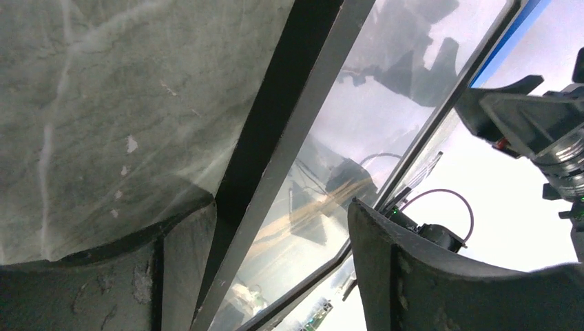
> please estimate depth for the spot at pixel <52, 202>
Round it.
4 inches
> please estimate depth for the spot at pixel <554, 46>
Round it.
22 inches
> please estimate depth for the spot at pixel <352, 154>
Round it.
10 inches
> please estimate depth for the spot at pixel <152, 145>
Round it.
4 inches
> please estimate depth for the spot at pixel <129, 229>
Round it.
5 inches
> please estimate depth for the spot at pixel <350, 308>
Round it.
41 inches
